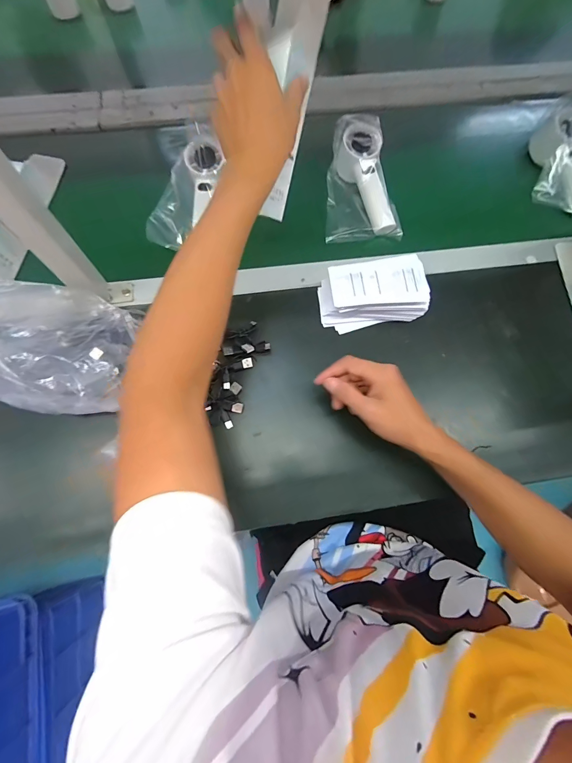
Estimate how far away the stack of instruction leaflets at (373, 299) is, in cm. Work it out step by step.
Opposite edges: (319, 304), (429, 286)
Real span ~ 14.7 cm
Span in the image = sqrt((429 - 319)**2 + (304 - 286)**2) = 111 px
Focal length ~ 330 px
Distance = focal length * real span / span in the image = 330 * 14.7 / 111 = 43.7 cm
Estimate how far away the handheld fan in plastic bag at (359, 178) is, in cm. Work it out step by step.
Opposite edges: (356, 114), (364, 240)
Real span ~ 18.8 cm
Span in the image = sqrt((364 - 356)**2 + (240 - 114)**2) = 126 px
Distance = focal length * real span / span in the image = 330 * 18.8 / 126 = 49.2 cm
